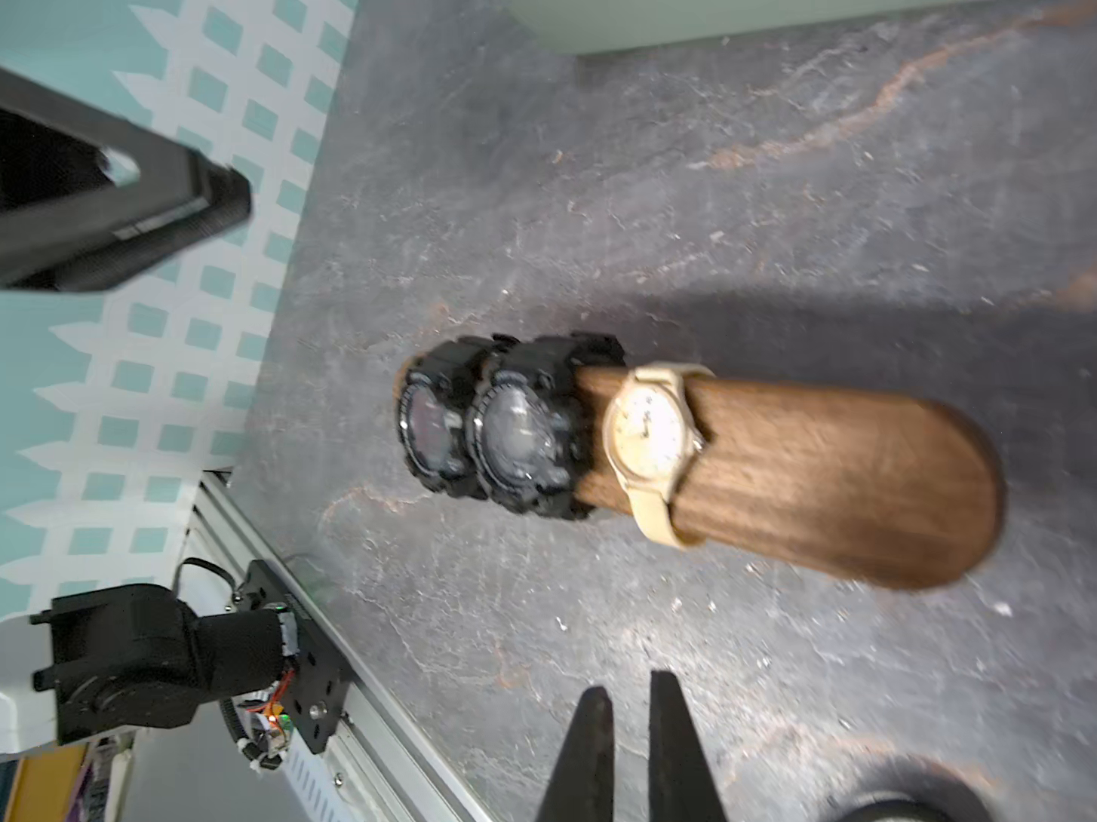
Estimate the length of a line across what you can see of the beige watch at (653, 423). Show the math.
Actual size ≈ 5.7 cm
Edges: (643, 533), (660, 362)
Apparent size = √((660 - 643)² + (533 - 362)²) = 172 px
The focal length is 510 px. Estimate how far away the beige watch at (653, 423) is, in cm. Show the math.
Distance = focal length · actual size / apparent size = 510 · 5.7 / 172 = 16.9 cm
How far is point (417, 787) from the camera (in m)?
0.345
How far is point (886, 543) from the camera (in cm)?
13.4
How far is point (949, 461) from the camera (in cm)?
12.4
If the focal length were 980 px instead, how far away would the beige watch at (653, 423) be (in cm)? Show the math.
Distance = focal length · actual size / apparent size = 980 · 5.7 / 172 = 32.5 cm
